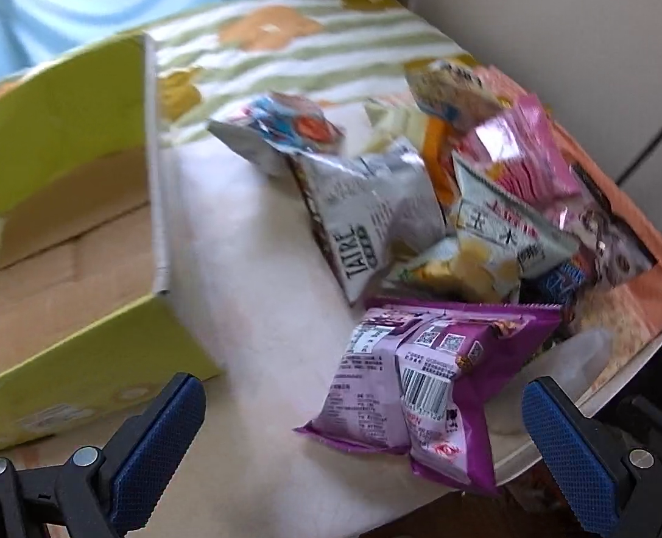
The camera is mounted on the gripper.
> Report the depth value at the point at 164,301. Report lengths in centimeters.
15.1
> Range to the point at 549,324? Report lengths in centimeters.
16.2
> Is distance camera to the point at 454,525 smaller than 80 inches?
Yes
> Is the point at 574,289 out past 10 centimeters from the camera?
Yes
